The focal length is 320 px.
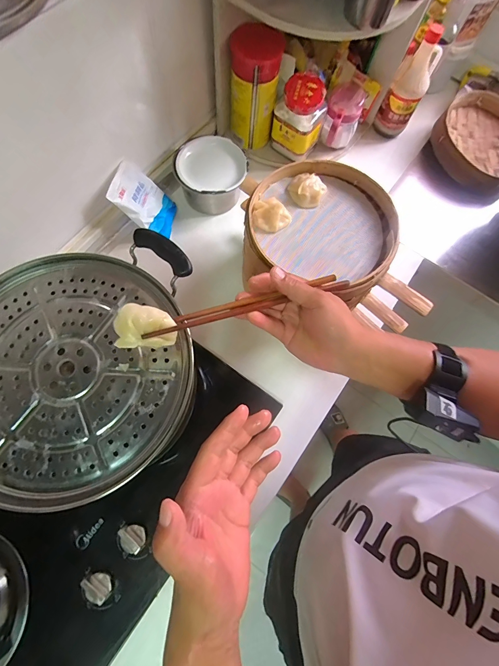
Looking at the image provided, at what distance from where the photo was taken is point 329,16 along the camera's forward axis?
493 mm

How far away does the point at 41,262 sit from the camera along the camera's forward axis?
0.409 meters

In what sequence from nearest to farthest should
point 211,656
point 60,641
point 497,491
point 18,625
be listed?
point 211,656
point 497,491
point 18,625
point 60,641

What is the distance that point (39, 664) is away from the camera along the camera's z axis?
0.524 m

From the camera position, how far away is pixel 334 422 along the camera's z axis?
132.3 cm

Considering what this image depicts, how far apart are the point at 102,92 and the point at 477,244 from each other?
2.844ft

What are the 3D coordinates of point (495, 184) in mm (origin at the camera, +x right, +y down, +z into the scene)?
(583, -352, 761)

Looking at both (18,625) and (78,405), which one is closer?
(78,405)

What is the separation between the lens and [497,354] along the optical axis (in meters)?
0.373

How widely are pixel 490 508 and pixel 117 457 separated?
13.67 inches

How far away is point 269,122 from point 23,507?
80.3 cm

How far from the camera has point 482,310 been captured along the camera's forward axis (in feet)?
2.509

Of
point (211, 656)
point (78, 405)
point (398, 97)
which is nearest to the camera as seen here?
point (211, 656)

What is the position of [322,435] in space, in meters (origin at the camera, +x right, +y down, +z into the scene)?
(0.303, 0.423, 1.329)

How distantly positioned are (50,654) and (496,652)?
2.286 ft

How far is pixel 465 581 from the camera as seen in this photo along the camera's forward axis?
0.228 meters

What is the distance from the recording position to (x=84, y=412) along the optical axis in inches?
14.29

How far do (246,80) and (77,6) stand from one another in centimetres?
29.3

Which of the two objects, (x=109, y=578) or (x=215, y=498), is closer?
(x=215, y=498)

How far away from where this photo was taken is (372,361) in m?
0.360

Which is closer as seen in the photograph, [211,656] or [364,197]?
[211,656]

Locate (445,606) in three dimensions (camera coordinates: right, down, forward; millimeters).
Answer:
(142, 197, 232)

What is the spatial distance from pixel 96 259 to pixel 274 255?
28.1cm
